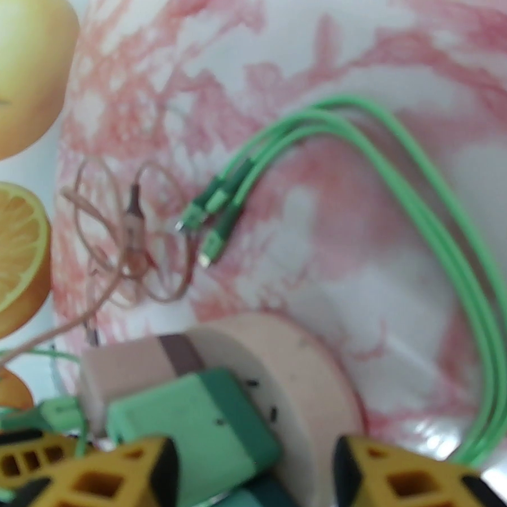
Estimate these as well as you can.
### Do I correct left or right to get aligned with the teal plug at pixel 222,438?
Left

